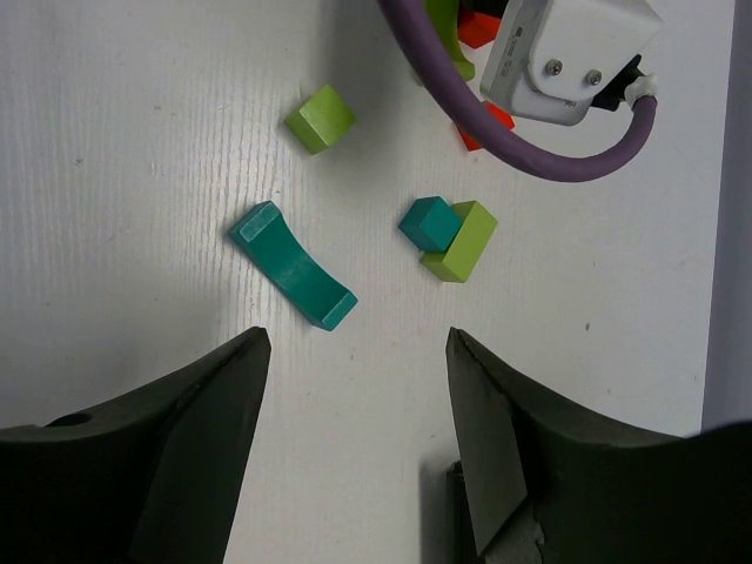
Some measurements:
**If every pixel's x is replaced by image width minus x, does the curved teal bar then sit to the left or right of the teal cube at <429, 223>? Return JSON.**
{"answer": "right"}

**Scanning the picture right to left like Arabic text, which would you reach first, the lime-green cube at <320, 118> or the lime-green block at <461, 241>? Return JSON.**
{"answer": "the lime-green block"}

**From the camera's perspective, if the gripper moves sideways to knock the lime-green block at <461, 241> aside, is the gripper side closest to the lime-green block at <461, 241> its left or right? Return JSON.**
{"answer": "right"}

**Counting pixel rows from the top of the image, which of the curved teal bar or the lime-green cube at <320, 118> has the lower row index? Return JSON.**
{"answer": "the lime-green cube"}

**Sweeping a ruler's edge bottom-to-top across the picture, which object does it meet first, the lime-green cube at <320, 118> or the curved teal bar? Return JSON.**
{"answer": "the curved teal bar"}

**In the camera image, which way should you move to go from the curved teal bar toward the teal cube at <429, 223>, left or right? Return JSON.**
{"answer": "right"}

